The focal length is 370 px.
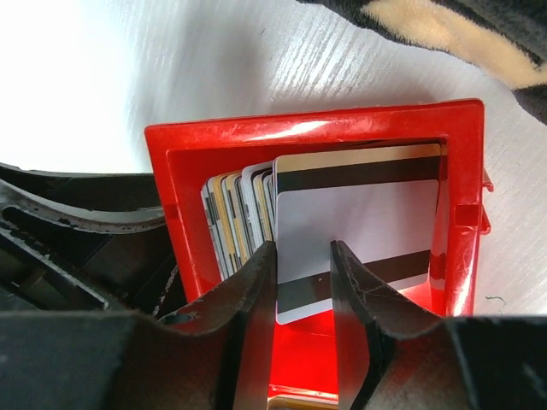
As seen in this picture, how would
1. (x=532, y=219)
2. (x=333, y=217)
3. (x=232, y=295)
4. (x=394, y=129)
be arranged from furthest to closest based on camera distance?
(x=532, y=219) > (x=333, y=217) > (x=394, y=129) > (x=232, y=295)

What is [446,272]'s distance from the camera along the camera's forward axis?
13.0 cm

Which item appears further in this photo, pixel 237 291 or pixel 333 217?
pixel 333 217

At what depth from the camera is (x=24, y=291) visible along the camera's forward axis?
0.439ft

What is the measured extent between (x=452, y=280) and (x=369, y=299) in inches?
2.54

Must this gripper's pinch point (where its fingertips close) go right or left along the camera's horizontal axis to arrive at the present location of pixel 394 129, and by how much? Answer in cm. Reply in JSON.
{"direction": "right", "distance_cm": 2.8}

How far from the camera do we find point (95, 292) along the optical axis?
0.132m

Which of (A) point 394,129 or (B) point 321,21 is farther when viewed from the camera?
(B) point 321,21

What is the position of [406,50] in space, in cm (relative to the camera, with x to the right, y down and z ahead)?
(6.2, -7.2, 16.7)

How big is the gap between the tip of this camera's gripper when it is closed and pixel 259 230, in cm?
1.9

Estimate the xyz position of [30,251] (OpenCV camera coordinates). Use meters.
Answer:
(-0.069, 0.013, 0.112)

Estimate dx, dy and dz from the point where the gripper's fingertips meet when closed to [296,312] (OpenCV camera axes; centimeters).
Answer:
(-0.2, 2.7, 0.4)

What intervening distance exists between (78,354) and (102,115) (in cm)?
24.6

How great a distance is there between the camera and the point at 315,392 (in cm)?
18.9

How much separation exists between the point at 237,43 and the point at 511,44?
0.131 meters

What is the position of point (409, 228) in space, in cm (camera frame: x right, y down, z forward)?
(5.5, 0.9, 14.4)

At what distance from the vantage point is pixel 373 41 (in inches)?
6.74

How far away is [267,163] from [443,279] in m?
0.081

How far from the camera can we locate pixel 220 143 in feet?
0.450

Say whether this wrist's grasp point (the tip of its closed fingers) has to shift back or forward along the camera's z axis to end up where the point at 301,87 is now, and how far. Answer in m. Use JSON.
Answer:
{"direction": "forward", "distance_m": 0.044}

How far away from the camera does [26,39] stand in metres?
0.250

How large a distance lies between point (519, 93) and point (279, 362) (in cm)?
17.3

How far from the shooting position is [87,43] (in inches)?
9.19

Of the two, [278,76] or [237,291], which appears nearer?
[237,291]

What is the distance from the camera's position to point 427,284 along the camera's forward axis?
15.6cm

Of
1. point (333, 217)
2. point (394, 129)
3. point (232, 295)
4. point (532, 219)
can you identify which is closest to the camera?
point (232, 295)
